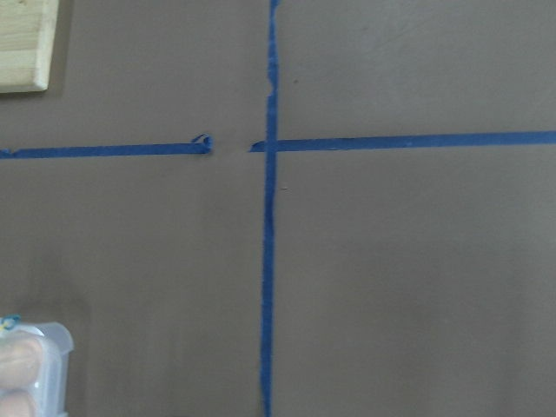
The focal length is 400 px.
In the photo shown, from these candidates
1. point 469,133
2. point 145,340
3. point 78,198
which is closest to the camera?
point 469,133

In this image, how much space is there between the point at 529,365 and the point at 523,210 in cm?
11.3

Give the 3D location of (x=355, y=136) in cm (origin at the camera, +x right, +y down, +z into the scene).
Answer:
(6.4, -5.9, 33.5)

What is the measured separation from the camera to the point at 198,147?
361 mm

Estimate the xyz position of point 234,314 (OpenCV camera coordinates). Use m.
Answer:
(-0.038, 0.089, 0.335)

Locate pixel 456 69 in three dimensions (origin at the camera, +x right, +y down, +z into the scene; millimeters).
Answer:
(144, -112, 327)

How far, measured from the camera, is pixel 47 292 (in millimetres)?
371

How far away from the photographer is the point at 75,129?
0.389m

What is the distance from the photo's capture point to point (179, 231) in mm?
354

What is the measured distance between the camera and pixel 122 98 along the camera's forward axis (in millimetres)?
383

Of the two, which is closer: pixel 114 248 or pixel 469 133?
pixel 469 133

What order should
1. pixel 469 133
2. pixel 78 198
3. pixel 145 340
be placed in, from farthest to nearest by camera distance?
pixel 78 198, pixel 145 340, pixel 469 133

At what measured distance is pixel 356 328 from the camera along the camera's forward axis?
0.315m

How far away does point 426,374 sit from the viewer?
0.301m

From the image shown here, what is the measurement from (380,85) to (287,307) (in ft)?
0.654

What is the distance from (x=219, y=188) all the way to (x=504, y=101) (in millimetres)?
242

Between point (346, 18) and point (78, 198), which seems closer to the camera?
point (346, 18)

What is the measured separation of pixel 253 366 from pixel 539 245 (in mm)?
239

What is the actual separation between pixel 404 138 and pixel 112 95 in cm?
27.3

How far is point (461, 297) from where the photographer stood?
0.996 ft

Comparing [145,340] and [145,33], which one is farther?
[145,33]

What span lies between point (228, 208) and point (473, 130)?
8.24 inches

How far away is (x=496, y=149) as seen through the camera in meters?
0.313
